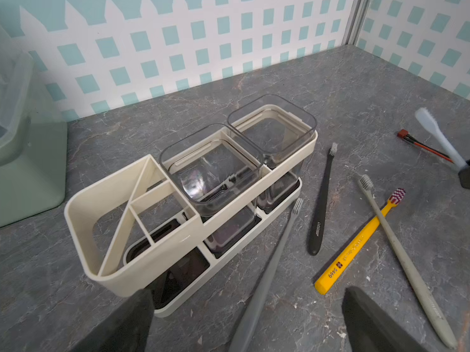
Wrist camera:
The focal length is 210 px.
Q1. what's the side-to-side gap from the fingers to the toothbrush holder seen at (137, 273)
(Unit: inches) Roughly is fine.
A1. 3 inches to the left

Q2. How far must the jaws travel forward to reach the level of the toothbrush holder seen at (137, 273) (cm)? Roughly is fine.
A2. about 3 centimeters

